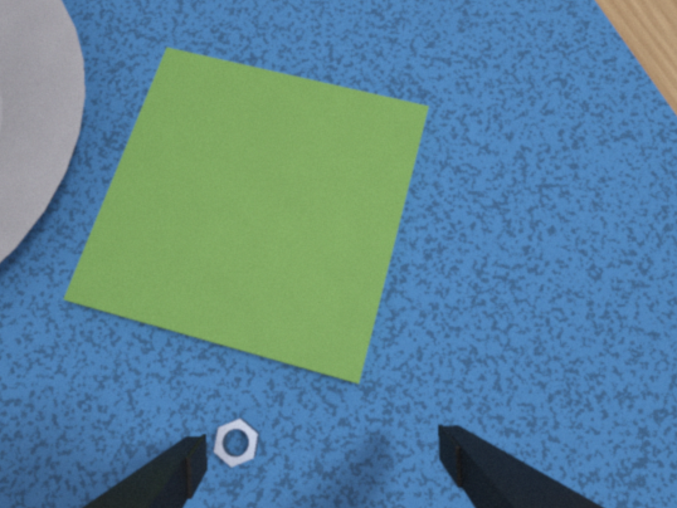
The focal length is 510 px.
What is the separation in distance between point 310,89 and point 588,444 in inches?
6.25

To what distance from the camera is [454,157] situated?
0.649ft

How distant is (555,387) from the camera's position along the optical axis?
174 mm

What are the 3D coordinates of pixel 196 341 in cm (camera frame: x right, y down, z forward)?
(-5.0, 3.1, 17.7)

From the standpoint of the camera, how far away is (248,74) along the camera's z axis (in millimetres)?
201

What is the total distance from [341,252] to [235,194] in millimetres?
45

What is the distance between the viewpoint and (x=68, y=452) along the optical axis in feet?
0.543

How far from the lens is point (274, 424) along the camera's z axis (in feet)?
0.556

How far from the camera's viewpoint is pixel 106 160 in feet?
0.642

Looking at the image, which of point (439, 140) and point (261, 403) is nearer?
point (261, 403)

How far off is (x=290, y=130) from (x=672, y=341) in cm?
15.3

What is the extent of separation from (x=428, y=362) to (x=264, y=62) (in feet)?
0.440

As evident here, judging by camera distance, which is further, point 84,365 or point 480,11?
point 480,11

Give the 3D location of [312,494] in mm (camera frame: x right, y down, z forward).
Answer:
(-8, 78, 164)

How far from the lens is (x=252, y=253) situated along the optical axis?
181 millimetres

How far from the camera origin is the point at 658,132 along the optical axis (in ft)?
0.662

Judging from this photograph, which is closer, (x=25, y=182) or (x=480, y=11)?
(x=25, y=182)
